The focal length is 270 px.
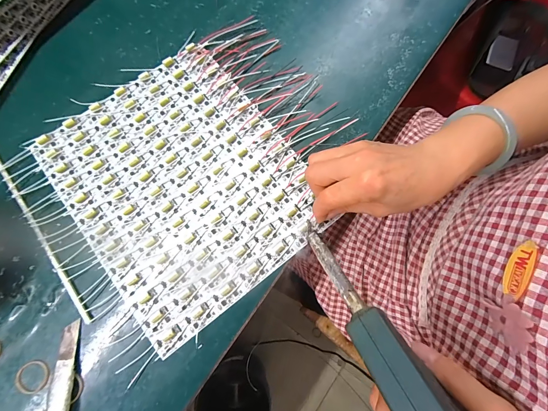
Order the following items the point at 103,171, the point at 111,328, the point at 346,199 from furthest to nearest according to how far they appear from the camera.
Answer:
the point at 103,171 > the point at 111,328 > the point at 346,199

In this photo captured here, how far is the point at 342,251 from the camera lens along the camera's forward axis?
0.402 m

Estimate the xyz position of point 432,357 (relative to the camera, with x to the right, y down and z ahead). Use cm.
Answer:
(11.6, 11.1, 19.9)

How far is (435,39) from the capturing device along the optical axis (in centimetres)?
35.2

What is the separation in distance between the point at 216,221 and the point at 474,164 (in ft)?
0.827

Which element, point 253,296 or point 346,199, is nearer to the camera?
point 346,199

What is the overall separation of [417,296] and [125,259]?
34.0cm

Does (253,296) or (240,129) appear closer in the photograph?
(253,296)

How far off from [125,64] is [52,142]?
5.12 inches

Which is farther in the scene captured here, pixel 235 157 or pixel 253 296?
pixel 235 157

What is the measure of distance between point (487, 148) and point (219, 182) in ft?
0.863

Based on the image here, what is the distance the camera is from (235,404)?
0.803m

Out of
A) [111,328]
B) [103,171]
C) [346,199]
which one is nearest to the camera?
[346,199]

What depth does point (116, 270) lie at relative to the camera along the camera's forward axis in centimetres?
28.8

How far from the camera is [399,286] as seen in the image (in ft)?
1.110

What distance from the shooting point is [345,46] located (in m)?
0.352

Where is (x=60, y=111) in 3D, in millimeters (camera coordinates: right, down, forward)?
(-256, -113, 327)

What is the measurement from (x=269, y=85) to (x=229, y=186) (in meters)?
0.142

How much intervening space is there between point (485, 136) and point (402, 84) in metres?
0.133

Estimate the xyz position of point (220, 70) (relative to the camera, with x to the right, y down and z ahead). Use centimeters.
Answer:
(-6.8, -17.0, 34.3)

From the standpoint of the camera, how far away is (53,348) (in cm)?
27.2

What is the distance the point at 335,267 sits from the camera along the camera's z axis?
0.727 ft

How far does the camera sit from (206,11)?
36.8cm
